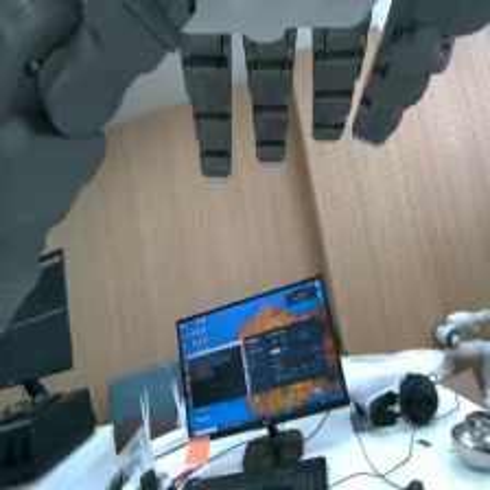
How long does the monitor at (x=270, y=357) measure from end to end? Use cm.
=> 53.3 centimeters
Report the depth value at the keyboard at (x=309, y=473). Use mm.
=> 819 millimeters
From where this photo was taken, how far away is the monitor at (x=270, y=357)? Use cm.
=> 101.6 centimeters
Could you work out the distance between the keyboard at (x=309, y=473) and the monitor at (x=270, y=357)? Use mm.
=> 287 millimeters
